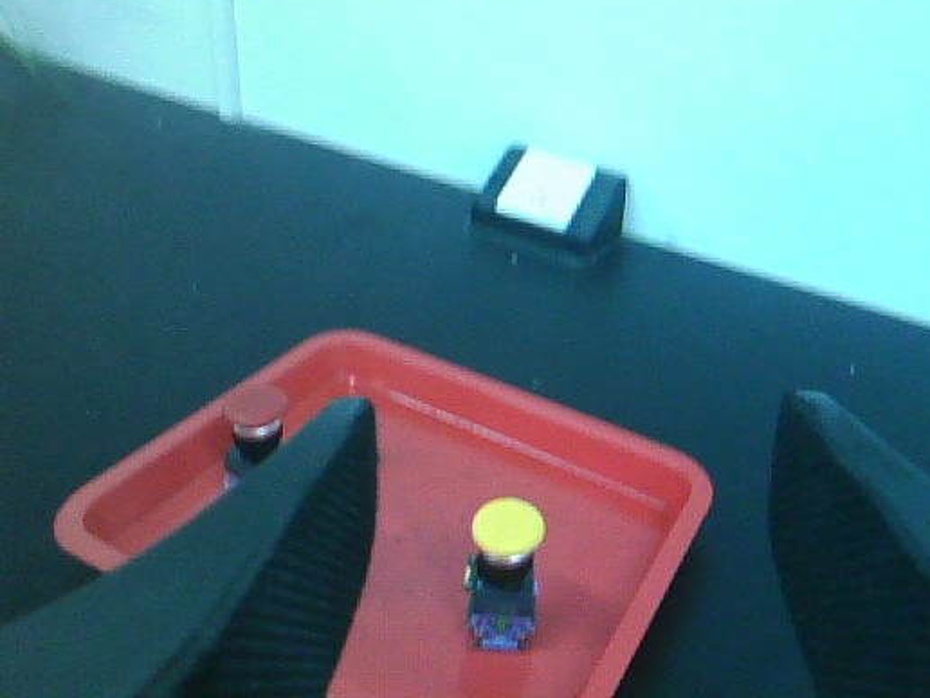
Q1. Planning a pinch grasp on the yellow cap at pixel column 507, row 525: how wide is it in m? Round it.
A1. 0.04 m

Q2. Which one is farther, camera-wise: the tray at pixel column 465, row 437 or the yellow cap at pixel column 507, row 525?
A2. the tray

